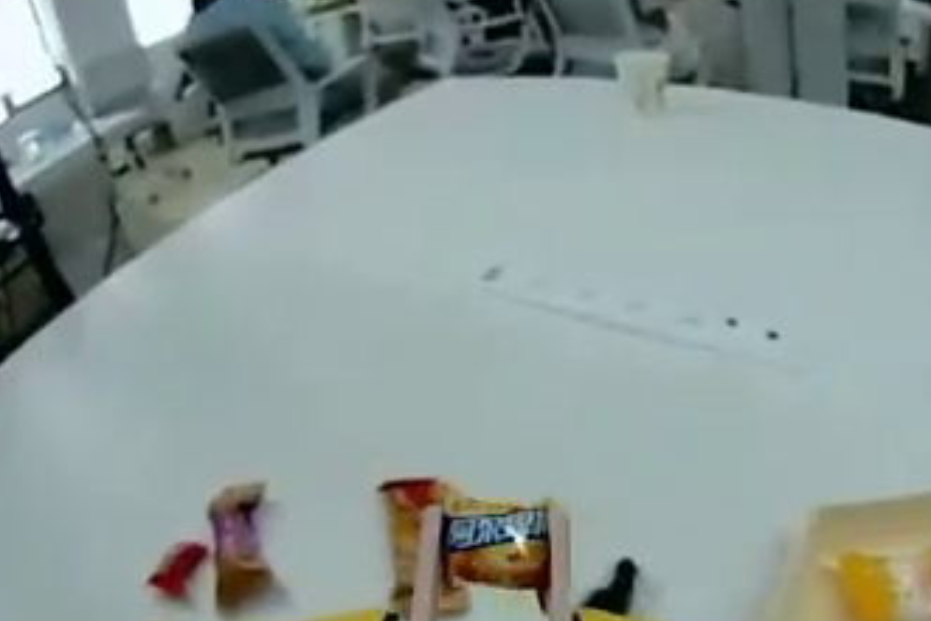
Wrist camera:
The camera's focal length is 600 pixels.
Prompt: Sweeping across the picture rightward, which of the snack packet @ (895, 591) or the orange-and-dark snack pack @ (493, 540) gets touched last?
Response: the snack packet

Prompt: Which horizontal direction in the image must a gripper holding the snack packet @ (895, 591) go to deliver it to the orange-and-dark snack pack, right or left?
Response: left

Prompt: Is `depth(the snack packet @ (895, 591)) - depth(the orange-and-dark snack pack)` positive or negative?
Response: positive

